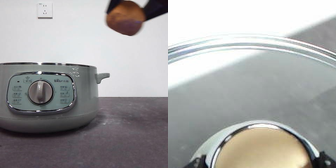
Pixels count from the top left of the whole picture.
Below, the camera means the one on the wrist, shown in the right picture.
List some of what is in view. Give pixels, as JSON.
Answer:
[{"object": "glass lid", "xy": [242, 84]}]

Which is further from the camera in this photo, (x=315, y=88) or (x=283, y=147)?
(x=315, y=88)

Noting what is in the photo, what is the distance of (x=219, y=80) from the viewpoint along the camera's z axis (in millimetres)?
820

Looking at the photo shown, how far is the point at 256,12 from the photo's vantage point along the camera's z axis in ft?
2.739

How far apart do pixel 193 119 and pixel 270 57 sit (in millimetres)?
278

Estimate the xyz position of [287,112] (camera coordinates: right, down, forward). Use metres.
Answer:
(0.081, 0.064, 0.717)

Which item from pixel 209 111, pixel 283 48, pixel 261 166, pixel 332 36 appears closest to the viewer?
pixel 261 166

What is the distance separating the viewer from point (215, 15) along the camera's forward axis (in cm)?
77.4

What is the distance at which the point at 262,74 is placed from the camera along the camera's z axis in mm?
821

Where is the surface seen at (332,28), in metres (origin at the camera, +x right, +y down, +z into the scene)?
(0.238, -0.164, 0.949)

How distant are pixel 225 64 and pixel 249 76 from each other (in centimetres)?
8.6

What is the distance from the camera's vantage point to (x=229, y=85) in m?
0.802

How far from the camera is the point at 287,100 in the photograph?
74.4 cm

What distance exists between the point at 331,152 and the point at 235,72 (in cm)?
33.6

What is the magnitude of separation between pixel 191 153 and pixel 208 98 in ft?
0.531

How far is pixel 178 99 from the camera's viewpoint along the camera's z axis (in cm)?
78.0

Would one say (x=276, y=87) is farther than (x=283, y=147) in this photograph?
Yes

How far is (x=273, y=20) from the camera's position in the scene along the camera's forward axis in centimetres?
87.7
